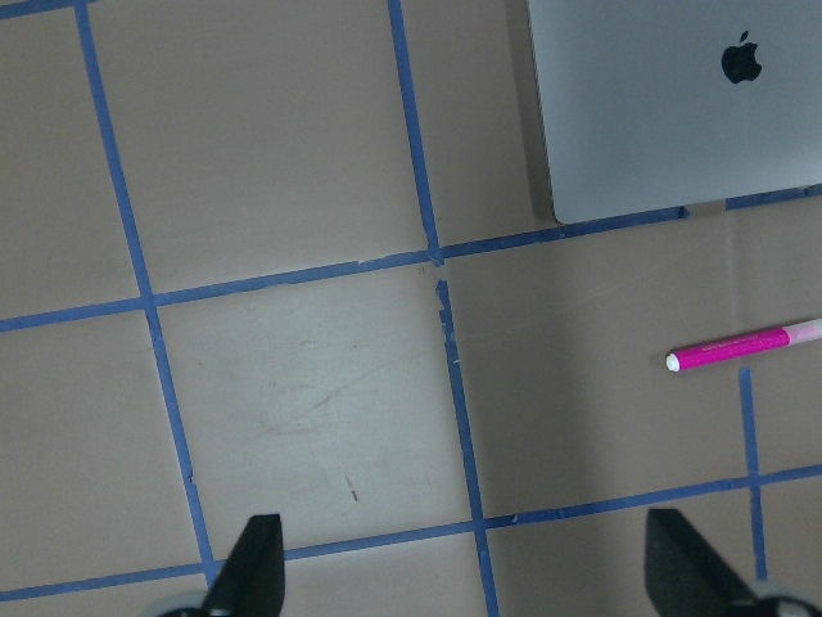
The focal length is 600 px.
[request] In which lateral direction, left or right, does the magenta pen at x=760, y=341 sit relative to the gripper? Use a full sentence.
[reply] The magenta pen at x=760, y=341 lies to the gripper's right.
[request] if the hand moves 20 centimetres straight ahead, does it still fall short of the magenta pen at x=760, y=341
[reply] yes
